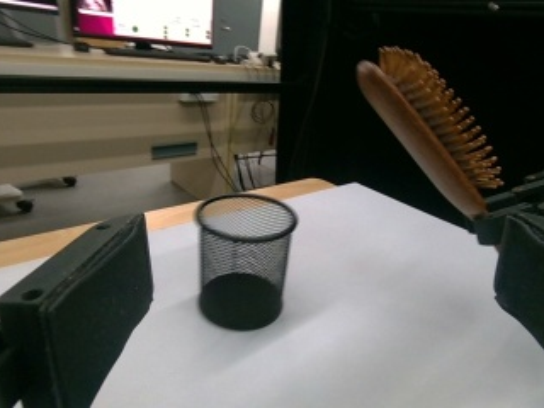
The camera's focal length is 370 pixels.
**the cup at <247, 259> how wide
(in cm) Number only.**
7.2

**For the brush at <430, 128> and the cup at <247, 259>, whose distance to the camera is larger?**
cup

**What is the length of the cup at <247, 259> at its widest or tallest, whichever is longer in cm? Number only.**
12.7

**how far is it the cup at <247, 259> to the brush at <430, 128>
(in cm) Number only.**
16.9

